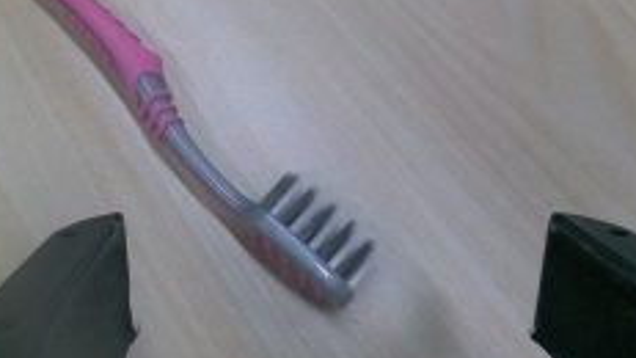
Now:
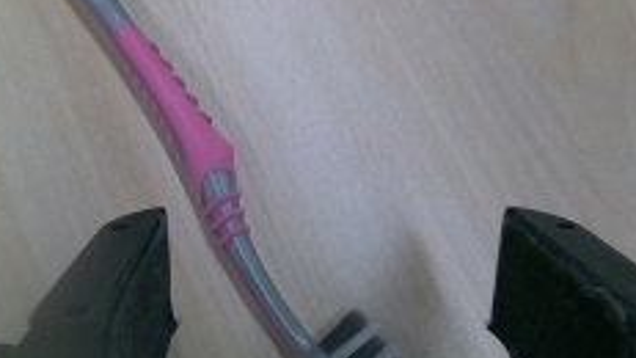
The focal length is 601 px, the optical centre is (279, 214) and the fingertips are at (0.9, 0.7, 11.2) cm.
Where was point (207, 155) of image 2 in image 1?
[137, 63]
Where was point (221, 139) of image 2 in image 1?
[148, 50]
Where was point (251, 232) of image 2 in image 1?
[186, 124]
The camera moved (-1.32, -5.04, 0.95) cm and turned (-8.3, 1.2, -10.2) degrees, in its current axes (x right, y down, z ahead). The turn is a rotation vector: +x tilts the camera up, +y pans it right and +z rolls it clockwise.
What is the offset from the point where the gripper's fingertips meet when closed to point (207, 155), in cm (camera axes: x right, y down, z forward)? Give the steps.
Match in image 1: (137, 63)
Lens distortion: small
Without the rotation = (137, 63) rotated by (8.3, -1.2, 10.2) degrees = (155, -60)
Shift in y = -60 - 155 = -215 px
Pixels from centre = -60 - 214 = -274 px
Depth = (focal length * move down - pixels from centre * move ahead) / shift = (601 * (-5.04) - (-274) * 0.95) / (-215) = (-3029.04 - (-260.3)) / (-215) = -2768.74 / (-215) = 12.9 cm
Right of the camera = (x - centre x) * depth / focal length = (207 - 279) * 12.9 / 601 = -1.5 cm
Down from the camera = (y - centre y) * depth / focal length = (155 - 214) * 12.9 / 601 = -1.3 cm
Offset = (right, down, depth) - fingertips = (-1.5, -1.3, 12.9) - (0.9, 0.7, 11.2) = (-2.4, -2.0, 1.7) cm
Between the fingers? no
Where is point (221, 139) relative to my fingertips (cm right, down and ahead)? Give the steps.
Match in image 1: (148, 50)
Lens distortion: small
Without the rotation = (148, 50) rotated by (8.3, -1.2, 10.2) degrees = (168, -72)
Shift in y = -72 - 139 = -211 px
Pixels from centre = -72 - 214 = -286 px
Depth = (focal length * move down - pixels from centre * move ahead) / shift = (601 * (-5.04) - (-286) * 0.95) / (-211) = (-3029.04 - (-271.7)) / (-211) = -2757.34 / (-211) = 13.1 cm
Right of the camera = (x - centre x) * depth / focal length = (221 - 279) * 13.1 / 601 = -1.3 cm
Down from the camera = (y - centre y) * depth / focal length = (139 - 214) * 13.1 / 601 = -1.6 cm
Offset = (right, down, depth) - fingertips = (-1.3, -1.6, 13.1) - (0.9, 0.7, 11.2) = (-2.2, -2.3, 1.9) cm
Between the fingers? no
